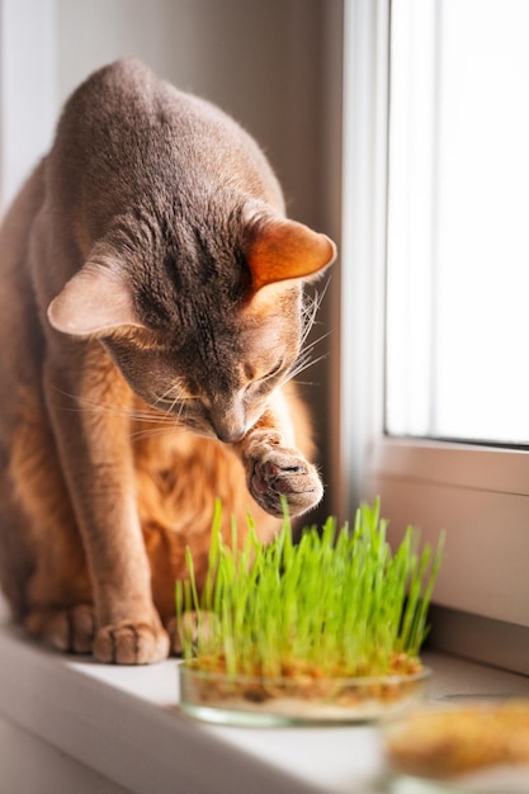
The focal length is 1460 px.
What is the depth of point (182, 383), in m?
0.659
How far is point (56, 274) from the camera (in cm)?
73.6
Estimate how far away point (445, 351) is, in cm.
74.0
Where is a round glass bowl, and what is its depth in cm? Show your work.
Location: (296, 698)
Opposite edges: (182, 698), (423, 698)
Size in pixels = 423 - 182 = 241 px
True size ~ 9.8 cm
Depth = focal length * true size / size in pixels = 1460 * 9.8 / 241 = 59.4 cm
